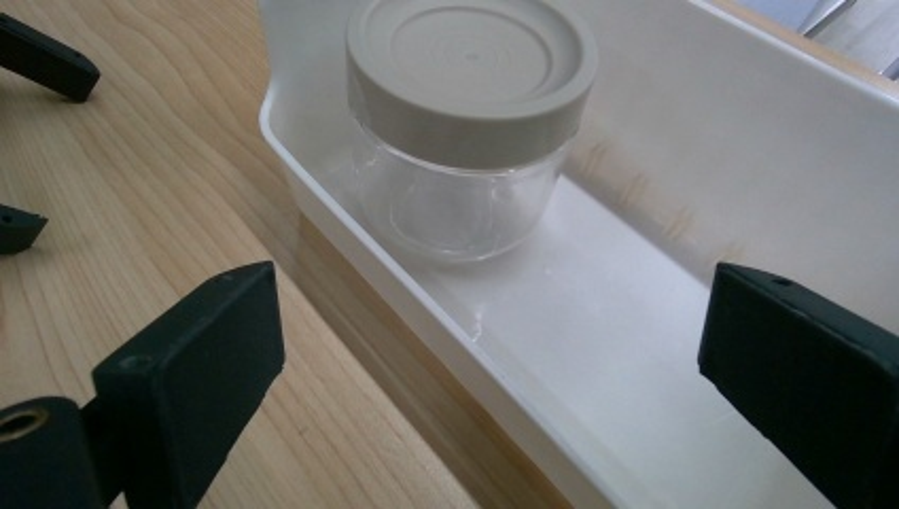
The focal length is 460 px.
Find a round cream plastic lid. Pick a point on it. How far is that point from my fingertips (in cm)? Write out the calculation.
Where the fingertips would meet: at (485, 281), depth ≈ 11.2 cm
Round cream plastic lid: at (473, 71), depth ≈ 14.3 cm
Ahead = object depth - fingertip depth = 14.3 - 11.2 = 3.1 cm
Right of the fingertips ≈ -0.1 cm
Down from the fingertips ≈ -6.3 cm
Straight-line distance = √(ahead² + right² + down²) = √(3.1² + (-0.1)² + (-6.3)²) = 7.0 cm
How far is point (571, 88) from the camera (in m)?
0.132
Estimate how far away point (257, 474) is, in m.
0.150
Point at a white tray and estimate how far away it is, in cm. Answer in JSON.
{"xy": [734, 158], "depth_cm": 18.2}
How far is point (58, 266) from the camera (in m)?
0.185
